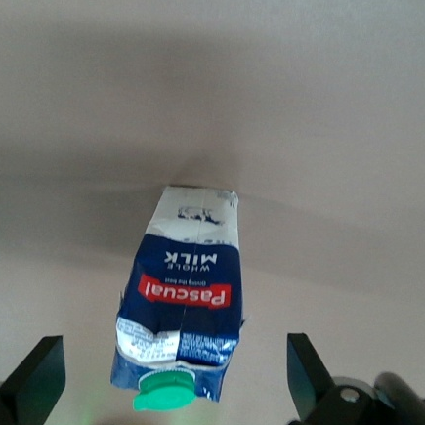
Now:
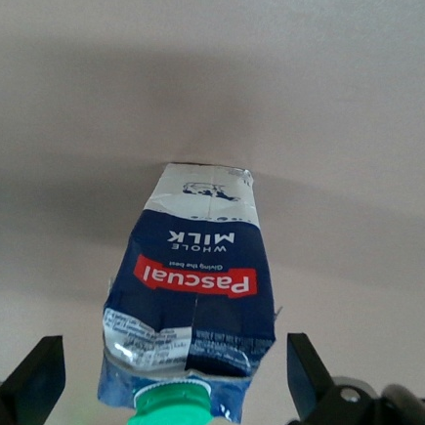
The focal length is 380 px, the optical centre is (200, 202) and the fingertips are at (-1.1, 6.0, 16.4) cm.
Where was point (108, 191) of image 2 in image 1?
[115, 209]
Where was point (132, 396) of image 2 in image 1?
[137, 380]
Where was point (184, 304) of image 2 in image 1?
[175, 313]
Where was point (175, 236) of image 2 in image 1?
[170, 257]
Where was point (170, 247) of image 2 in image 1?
[166, 267]
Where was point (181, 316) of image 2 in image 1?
[173, 322]
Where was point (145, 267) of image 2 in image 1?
[146, 283]
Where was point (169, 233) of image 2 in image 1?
[165, 254]
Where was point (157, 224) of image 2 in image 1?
[156, 246]
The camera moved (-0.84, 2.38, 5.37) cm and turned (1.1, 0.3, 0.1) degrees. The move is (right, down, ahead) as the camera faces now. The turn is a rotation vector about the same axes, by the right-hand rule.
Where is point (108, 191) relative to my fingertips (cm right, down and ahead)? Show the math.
Same point in image 1: (115, 209)
Lens distortion: small
With the camera's turn undone = (115, 209) rotated by (-1.1, -0.3, -0.1) degrees = (113, 216)
Parallax in y = 216 - 191 = 25 px
Pixels from centre = 216 - 202 = 14 px
Depth = (focal length * move down - pixels from centre * move ahead) / parallax = (380 * 2.38 - 14 * 5.37) / 25 = (904.4 - 75.18) / 25 = 829.22 / 25 = 33.2 cm
Right of the camera = (x - centre x) * depth / focal length = (108 - 200) * 33.2 / 380 = -8.0 cm
Down from the camera = (y - centre y) * depth / focal length = (191 - 202) * 33.2 / 380 = -1.0 cm
From the fingertips = (right, down, depth) - fingertips = (-8.0, -1.0, 33.2) - (-1.1, 6.0, 16.4) = (-6.9, -7.0, 16.8) cm
Would closing now pinch that exact spot? no
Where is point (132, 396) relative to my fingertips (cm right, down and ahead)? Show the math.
Same point in image 1: (137, 380)
Lens distortion: small
With the camera's turn undone = (137, 380) rotated by (-1.1, -0.3, -0.1) degrees = (135, 389)
Parallax in y = 389 - 396 = -7 px, too small to triangulate
Estimated depth ≈ 15.3 cm
Right of the camera = (x - centre x) * depth / focal length = (132 - 200) * 15.3 / 380 = -2.7 cm
Down from the camera = (y - centre y) * depth / focal length = (396 - 202) * 15.3 / 380 = 7.8 cm
From the fingertips = (right, down, depth) - fingertips = (-2.7, 7.8, 15.3) - (-1.1, 6.0, 16.4) = (-1.6, 1.8, -1.1) cm
Would closing now pinch that exact spot? maybe
